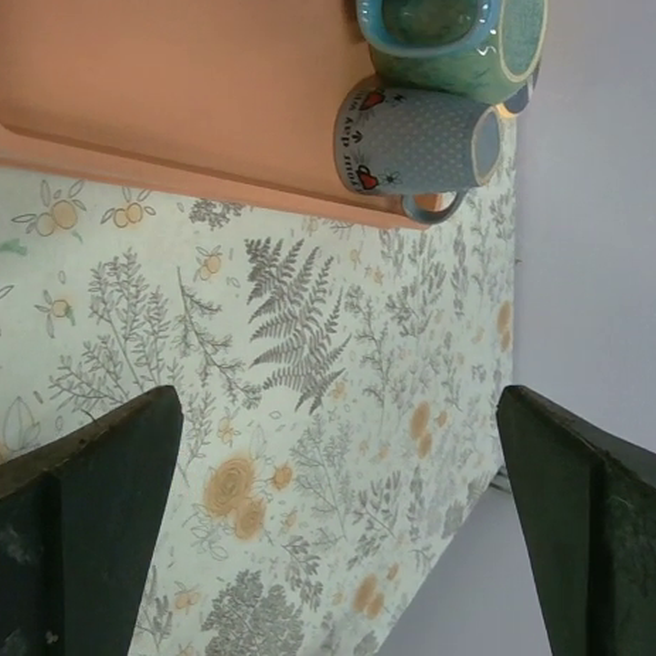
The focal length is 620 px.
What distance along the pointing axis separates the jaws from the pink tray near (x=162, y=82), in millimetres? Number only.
181
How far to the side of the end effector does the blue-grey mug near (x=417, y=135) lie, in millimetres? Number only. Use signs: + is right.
+44
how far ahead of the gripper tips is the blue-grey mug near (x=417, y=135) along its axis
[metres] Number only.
0.230
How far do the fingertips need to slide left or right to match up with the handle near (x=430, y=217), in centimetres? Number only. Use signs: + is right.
+6.4
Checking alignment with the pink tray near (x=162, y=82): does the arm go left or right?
left
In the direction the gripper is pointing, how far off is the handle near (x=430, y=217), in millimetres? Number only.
261
